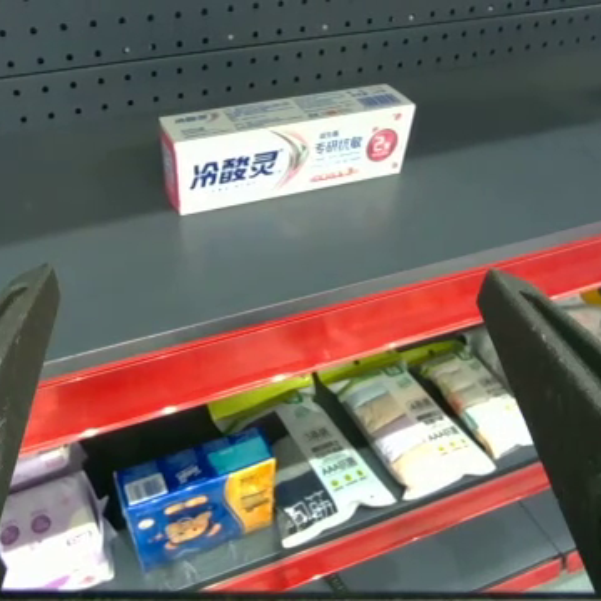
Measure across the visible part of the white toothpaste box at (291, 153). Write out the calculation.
True size ≈ 7.0 cm
Opposite edges: (283, 99), (297, 192)
Size in the image = sqrt((297 - 283)^2 + (192 - 99)^2) = 94 px
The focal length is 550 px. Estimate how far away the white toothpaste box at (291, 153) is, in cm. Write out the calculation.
Depth = focal length * true size / size in the image = 550 * 7.0 / 94 = 41.0 cm
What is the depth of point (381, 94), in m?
0.433
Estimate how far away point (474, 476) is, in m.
0.706
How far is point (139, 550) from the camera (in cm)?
59.3
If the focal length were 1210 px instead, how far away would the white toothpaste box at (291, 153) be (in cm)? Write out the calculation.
Depth = focal length * true size / size in the image = 1210 * 7.0 / 94 = 90.1 cm
